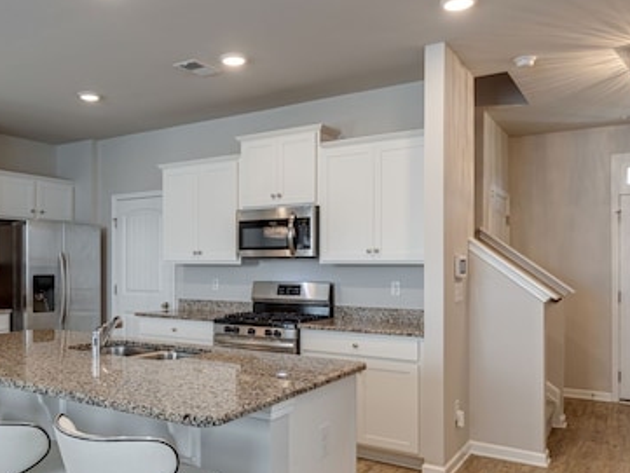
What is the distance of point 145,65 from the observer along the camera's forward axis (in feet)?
13.0

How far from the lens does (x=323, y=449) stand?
7.59 feet

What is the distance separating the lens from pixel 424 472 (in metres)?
3.79

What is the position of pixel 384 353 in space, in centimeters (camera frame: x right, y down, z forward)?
(43, 75, 395)

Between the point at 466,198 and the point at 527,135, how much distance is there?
2526mm

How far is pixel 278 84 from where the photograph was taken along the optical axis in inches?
177

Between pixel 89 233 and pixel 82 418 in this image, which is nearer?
pixel 82 418

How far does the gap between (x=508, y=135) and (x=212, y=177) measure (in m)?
3.15

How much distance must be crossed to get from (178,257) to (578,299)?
3920 millimetres

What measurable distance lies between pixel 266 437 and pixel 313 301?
288 centimetres

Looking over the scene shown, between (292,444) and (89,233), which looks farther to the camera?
(89,233)

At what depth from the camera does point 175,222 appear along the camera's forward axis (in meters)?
5.30

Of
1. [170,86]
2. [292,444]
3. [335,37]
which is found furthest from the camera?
[170,86]

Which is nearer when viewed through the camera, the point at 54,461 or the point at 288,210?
the point at 54,461

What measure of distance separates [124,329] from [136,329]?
28 centimetres

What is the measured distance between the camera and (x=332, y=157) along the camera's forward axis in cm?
450

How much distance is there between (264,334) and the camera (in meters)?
4.31

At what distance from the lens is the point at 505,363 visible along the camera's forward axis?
167 inches

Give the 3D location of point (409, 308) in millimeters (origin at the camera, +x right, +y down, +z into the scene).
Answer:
(670, 528, 4545)

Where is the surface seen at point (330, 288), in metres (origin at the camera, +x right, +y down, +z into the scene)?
(0.11, 0.42, 4.85)

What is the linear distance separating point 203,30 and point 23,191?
10.6ft

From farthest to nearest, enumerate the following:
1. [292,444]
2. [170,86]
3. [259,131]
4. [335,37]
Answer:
[259,131] > [170,86] > [335,37] > [292,444]

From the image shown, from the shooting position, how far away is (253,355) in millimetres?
2780
